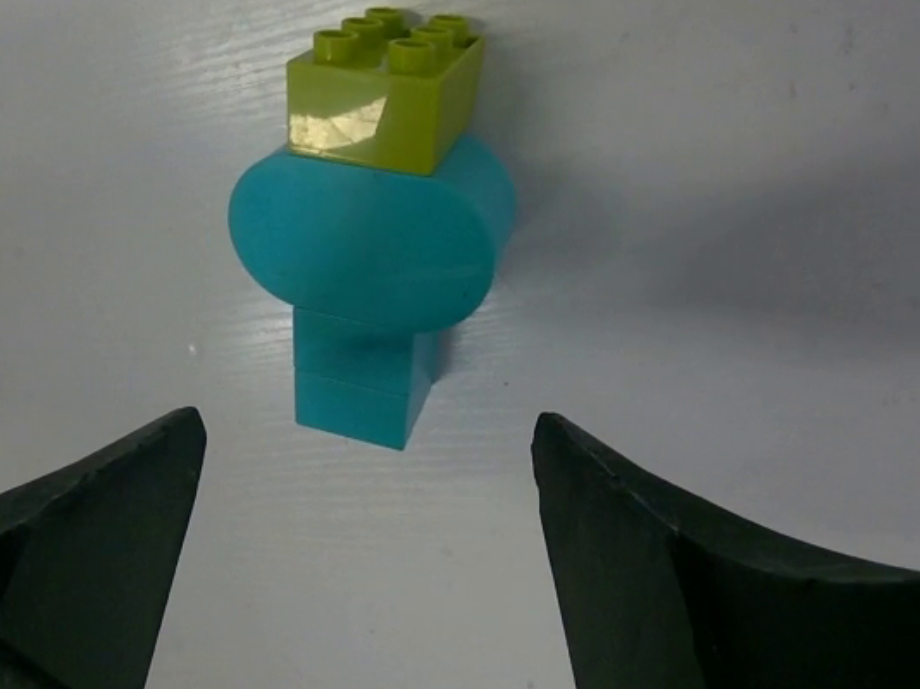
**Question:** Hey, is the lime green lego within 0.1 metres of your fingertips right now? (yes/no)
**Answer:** Yes

